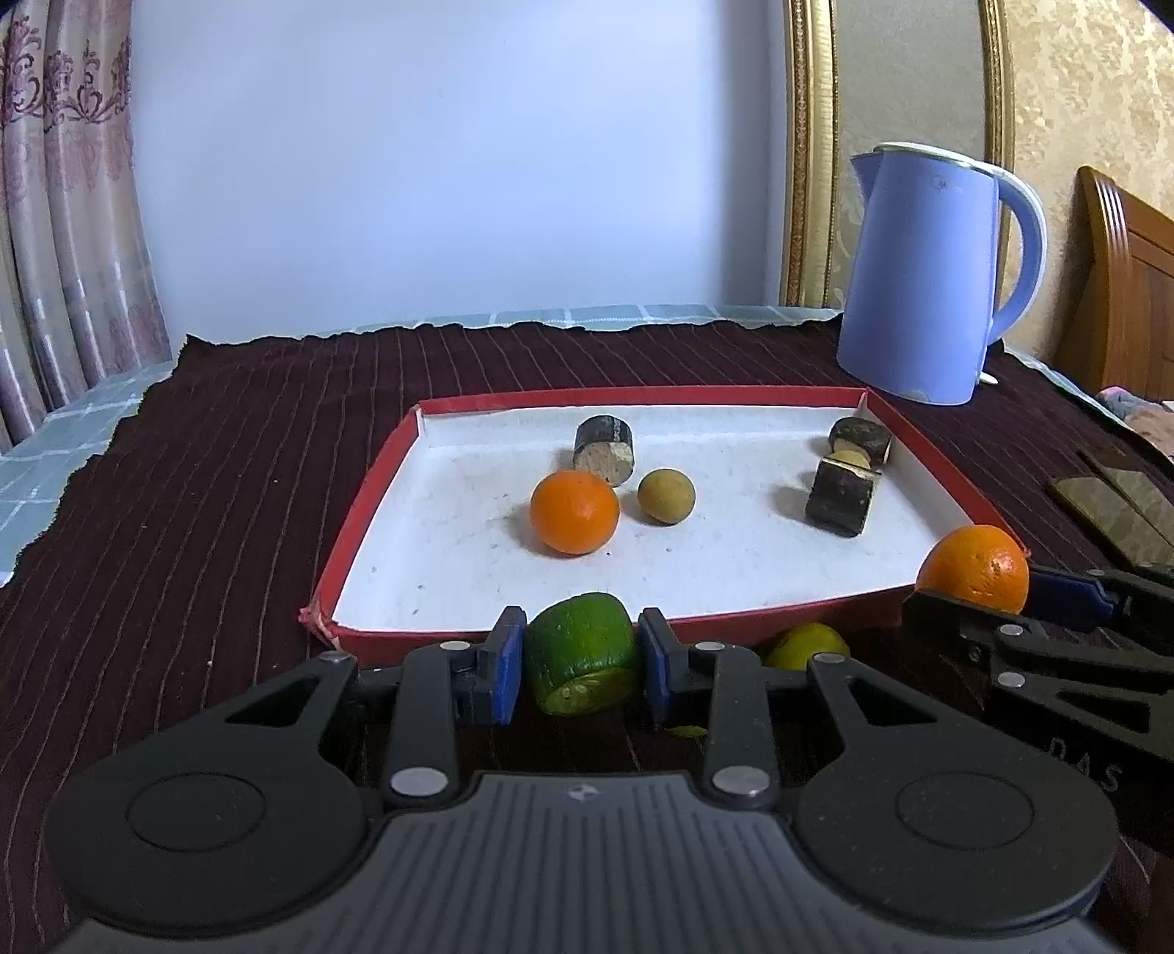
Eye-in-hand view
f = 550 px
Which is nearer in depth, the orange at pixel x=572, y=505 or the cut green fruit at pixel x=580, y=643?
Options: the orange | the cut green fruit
the cut green fruit
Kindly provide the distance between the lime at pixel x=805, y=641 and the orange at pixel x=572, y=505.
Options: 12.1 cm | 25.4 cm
12.1 cm
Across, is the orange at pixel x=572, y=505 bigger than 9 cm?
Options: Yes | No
No
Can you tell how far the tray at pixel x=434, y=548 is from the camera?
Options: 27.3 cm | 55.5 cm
27.3 cm
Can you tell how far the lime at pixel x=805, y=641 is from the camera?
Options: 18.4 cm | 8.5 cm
18.4 cm
